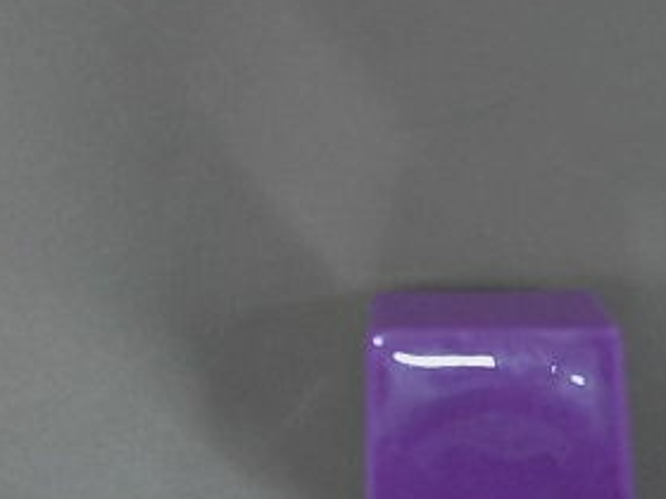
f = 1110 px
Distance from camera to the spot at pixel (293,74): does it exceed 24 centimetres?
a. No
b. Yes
a
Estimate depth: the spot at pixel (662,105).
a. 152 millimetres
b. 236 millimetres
a
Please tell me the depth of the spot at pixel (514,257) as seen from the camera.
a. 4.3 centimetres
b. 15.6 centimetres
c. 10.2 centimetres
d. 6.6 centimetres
b
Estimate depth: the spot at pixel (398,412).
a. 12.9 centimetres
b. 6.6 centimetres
a
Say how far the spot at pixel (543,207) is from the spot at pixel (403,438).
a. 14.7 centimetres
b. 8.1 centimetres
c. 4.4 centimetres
c
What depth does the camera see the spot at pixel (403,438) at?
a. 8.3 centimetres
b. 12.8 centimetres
b
